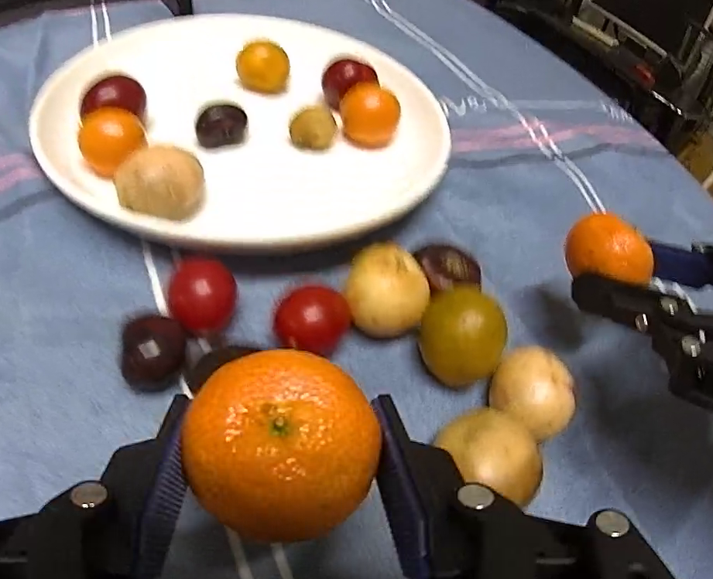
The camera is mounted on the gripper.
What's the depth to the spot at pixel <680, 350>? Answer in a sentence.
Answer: Relative to the camera, the spot at pixel <680, 350> sits at a depth of 5.2 inches.
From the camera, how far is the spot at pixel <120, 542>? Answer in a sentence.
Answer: Judging by eye, the spot at pixel <120, 542> is 2.4 inches from the camera.
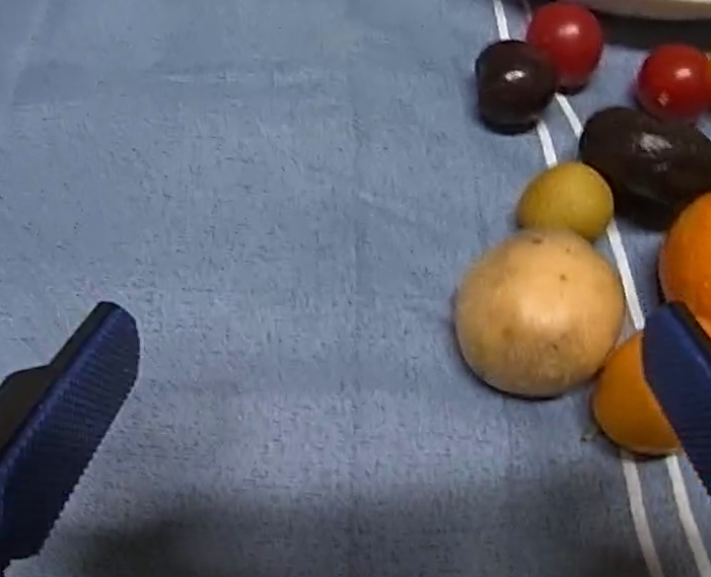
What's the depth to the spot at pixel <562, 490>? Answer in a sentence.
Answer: Relative to the camera, the spot at pixel <562, 490> sits at a depth of 5.9 inches.
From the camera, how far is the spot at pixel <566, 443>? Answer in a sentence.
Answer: Judging by eye, the spot at pixel <566, 443> is 6.1 inches from the camera.
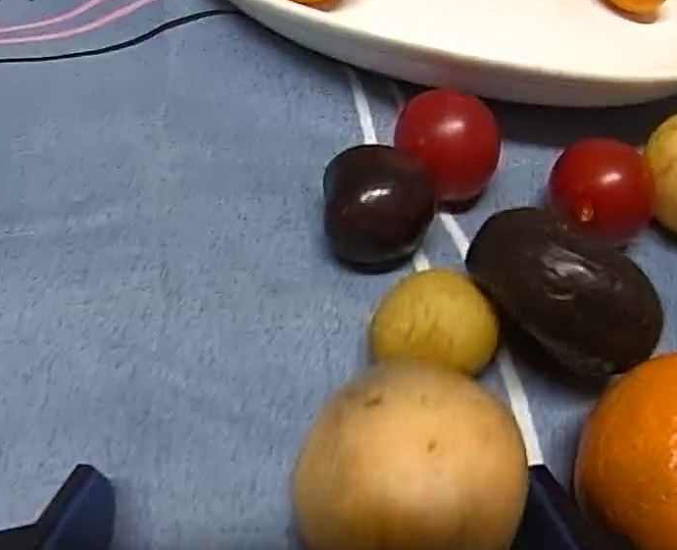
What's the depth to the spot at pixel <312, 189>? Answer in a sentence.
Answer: Relative to the camera, the spot at pixel <312, 189> sits at a depth of 6.7 inches.
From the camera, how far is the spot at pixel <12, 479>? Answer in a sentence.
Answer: Judging by eye, the spot at pixel <12, 479> is 4.4 inches from the camera.
